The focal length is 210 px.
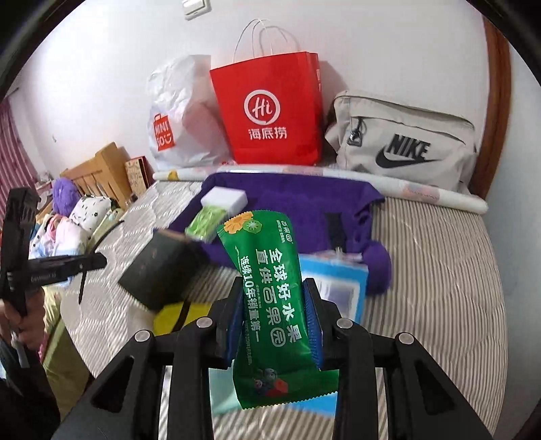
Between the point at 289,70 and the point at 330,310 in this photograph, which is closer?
the point at 330,310

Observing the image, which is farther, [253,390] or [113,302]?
[113,302]

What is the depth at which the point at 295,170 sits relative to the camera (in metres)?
0.411

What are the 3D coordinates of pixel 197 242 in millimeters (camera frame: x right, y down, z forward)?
(-119, 19, 302)

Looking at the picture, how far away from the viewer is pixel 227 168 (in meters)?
0.462

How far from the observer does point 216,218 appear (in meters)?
0.351

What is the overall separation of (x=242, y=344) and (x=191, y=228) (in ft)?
0.949

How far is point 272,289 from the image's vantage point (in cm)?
10.7

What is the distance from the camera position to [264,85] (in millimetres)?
360

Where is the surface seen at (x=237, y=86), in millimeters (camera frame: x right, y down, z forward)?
(-83, -318, 375)

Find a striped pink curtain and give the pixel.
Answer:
[14, 149]

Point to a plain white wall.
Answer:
(388, 44)

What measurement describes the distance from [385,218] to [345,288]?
20.6 centimetres

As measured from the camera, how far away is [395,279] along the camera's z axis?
0.831 feet

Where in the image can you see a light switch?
(195, 7)

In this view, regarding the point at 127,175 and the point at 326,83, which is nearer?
the point at 326,83

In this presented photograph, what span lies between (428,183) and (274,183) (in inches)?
12.63

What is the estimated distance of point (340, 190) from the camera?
1.213ft

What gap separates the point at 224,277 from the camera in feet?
0.985

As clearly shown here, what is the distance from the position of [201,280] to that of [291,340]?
0.793ft
